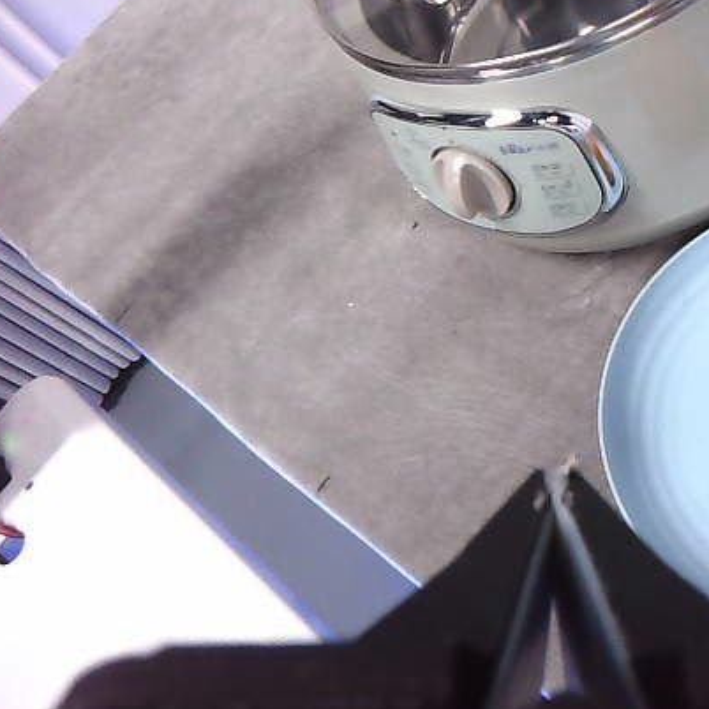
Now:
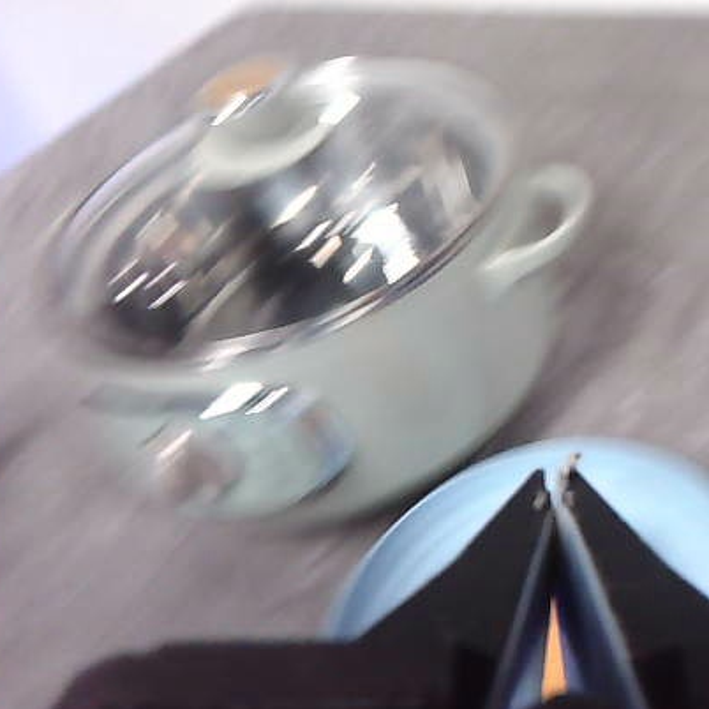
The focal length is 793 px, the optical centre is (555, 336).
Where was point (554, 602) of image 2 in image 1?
on the gripper
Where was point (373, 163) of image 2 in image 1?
out of view
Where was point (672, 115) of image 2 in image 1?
out of view
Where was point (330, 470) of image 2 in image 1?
[603, 202]
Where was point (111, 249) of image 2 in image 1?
out of view
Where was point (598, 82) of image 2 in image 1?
out of view
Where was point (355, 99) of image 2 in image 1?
out of view
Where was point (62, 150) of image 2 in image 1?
out of view
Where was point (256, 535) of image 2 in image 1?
[521, 259]
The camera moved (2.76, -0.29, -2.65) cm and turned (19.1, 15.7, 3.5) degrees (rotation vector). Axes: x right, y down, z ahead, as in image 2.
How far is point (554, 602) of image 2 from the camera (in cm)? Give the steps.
Same point in image 1: it moves with the camera, so can't triangulate
Depth ≈ 12.1 cm
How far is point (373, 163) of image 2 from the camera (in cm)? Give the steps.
Same point in image 1: out of view, so can't triangulate
Depth ≈ 48.3 cm
